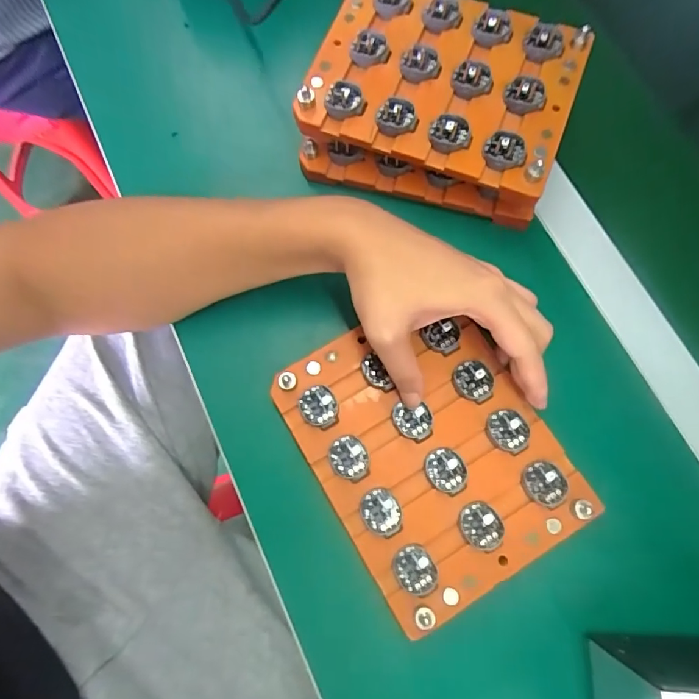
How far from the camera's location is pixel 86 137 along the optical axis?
0.900 metres

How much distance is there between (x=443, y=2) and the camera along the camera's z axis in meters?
0.353

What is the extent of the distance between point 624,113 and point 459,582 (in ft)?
4.104

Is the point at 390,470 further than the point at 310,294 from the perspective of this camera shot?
No

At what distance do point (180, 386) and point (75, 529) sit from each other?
14.8 centimetres

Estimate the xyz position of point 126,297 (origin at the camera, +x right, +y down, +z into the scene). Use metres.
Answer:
(-0.150, -0.035, 0.313)

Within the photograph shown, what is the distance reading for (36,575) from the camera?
390 mm

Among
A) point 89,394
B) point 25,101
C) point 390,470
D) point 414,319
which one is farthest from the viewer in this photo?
point 25,101

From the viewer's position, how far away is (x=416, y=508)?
11.78 inches

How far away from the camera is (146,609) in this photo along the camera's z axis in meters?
0.389

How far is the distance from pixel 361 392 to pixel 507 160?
186mm

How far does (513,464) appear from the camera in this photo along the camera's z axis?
0.305 meters

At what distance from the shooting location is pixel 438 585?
28.7cm

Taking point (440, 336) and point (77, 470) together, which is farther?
point (77, 470)

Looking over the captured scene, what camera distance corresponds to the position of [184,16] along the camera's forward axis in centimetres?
49.3

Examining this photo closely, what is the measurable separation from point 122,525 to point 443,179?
39.6cm

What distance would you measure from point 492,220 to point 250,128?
0.400 meters

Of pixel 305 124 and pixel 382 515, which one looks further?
pixel 305 124

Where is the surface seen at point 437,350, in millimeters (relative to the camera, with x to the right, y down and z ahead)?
(61, 1, 325)

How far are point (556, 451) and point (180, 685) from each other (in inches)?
13.38

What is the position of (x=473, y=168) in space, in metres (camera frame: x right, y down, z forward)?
(0.086, -0.125, 0.322)

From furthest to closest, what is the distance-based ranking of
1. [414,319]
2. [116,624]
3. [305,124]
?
[116,624] → [305,124] → [414,319]

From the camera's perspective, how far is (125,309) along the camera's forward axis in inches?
12.55
